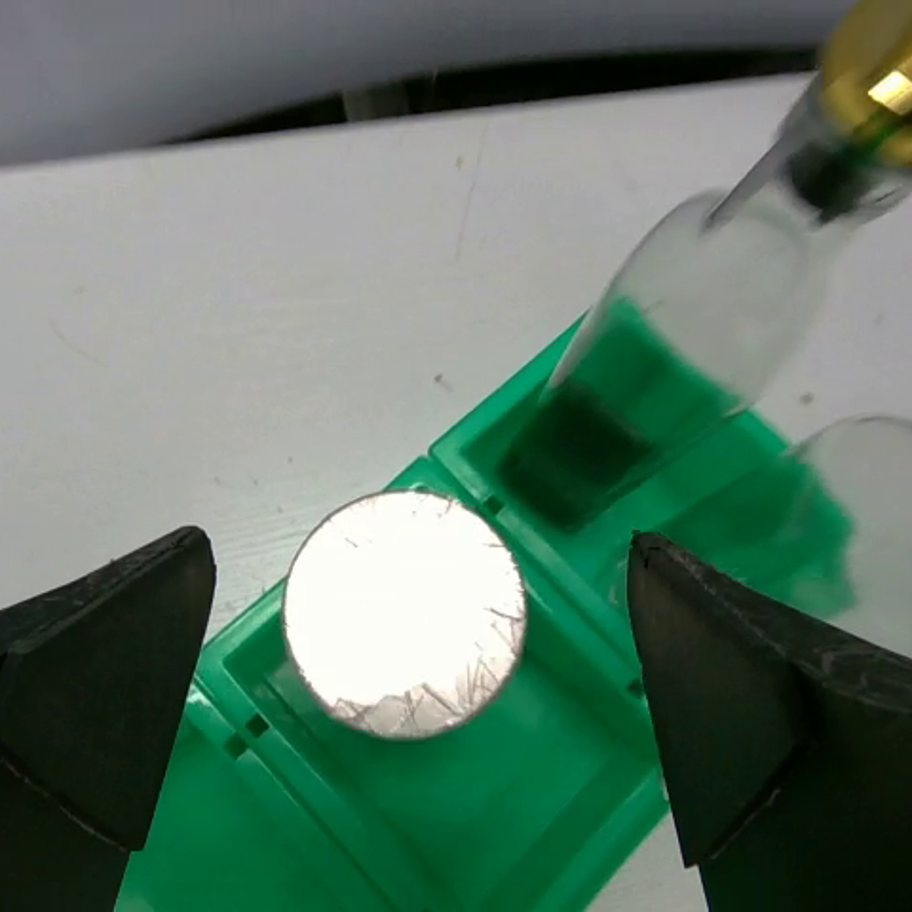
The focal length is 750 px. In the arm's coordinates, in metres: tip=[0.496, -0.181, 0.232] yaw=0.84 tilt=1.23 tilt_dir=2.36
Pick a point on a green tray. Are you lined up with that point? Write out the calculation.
Green tray: pixel (291, 812)
Spot straight below the gripper: (398, 598)
Gap right in the image ≈ -0.032 m
Gap up in the image ≈ -0.062 m
Image right, in the arm's axes = (cos(yaw), sin(yaw)) = (cos(0.84), sin(0.84)) = (0.667, 0.745)
Image up, in the arm's axes = (-sin(yaw), cos(yaw)) = (-0.745, 0.667)
Move = gap right × image right + gap up × image up = -0.032 × (0.667, 0.745) + (-0.062) × (-0.745, 0.667) = (0.025, -0.065) m
New position = tip + move = (0.496, -0.181) + (0.025, -0.065) = (0.521, -0.246) m
Length of the move = √(0.025² + (-0.065)²) = 0.070 m
Lined up (within 0.02 m)? 0.070 ≥ 0.02, so no
